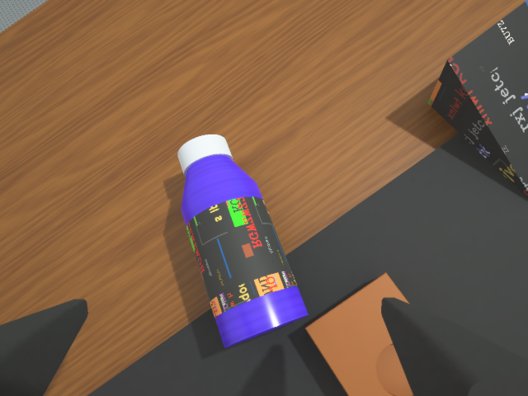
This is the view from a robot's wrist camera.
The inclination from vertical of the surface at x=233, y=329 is 58°.
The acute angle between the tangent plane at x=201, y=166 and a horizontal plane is 24°.
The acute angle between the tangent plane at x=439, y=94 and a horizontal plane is 90°.
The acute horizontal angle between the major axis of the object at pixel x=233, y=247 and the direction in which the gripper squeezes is 70°.
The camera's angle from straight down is 19°.
